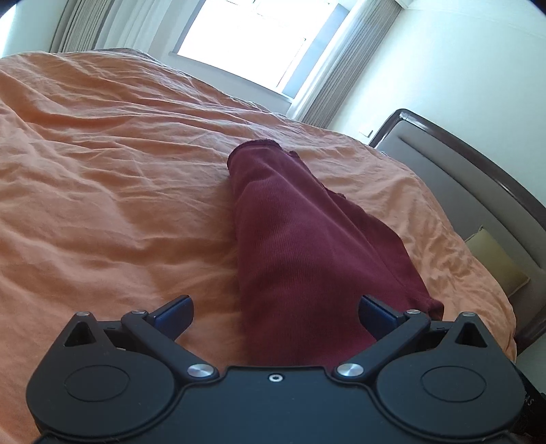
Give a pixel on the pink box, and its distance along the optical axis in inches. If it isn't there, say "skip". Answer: skip
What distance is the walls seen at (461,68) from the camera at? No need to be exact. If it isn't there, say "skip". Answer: Somewhere near 51 inches.
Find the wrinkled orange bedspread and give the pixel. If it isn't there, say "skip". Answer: (102,188)
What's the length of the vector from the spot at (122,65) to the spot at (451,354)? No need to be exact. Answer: 25 inches or so.
